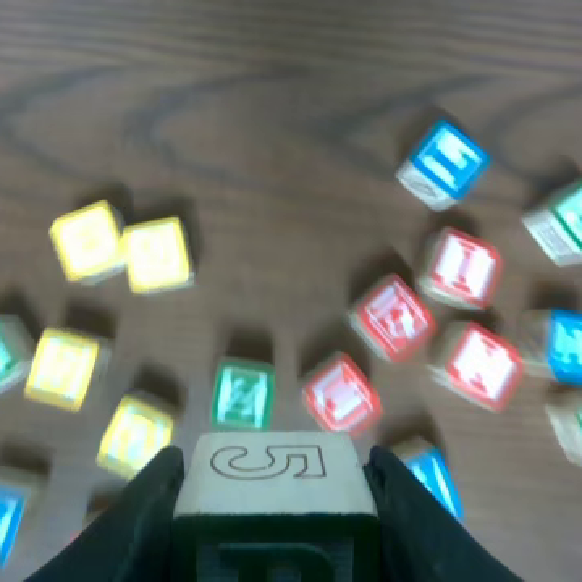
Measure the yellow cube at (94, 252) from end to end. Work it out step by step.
Actual size ~ 3.6 cm
Edge pixels: (79, 211), (104, 278)
Apparent size = sqrt((104 - 79)**2 + (278 - 211)**2) = 72 px
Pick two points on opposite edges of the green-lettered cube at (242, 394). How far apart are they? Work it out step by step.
Actual size ~ 2.9 cm
Edge pixels: (215, 391), (272, 399)
Apparent size = sqrt((272 - 215)**2 + (399 - 391)**2) = 58 px
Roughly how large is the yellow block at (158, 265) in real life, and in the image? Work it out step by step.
Actual size ~ 3.6 cm
Edge pixels: (149, 221), (163, 289)
Apparent size = sqrt((163 - 149)**2 + (289 - 221)**2) = 69 px
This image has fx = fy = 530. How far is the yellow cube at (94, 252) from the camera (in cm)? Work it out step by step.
Depth = focal length * actual size / apparent size = 530 * 3.6 / 72 = 26.5 cm
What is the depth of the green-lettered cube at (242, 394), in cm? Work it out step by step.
Depth = focal length * actual size / apparent size = 530 * 2.9 / 58 = 26.5 cm
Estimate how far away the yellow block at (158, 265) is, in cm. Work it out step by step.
Depth = focal length * actual size / apparent size = 530 * 3.6 / 69 = 27.7 cm
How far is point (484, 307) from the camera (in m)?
0.300
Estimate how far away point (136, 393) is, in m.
0.294
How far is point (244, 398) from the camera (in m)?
0.266
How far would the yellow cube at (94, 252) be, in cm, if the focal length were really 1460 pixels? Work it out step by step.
Depth = focal length * actual size / apparent size = 1460 * 3.6 / 72 = 73.0 cm
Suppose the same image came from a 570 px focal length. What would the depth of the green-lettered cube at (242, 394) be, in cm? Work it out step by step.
Depth = focal length * actual size / apparent size = 570 * 2.9 / 58 = 28.5 cm
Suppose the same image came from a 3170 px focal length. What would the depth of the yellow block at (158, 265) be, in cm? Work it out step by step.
Depth = focal length * actual size / apparent size = 3170 * 3.6 / 69 = 165.4 cm
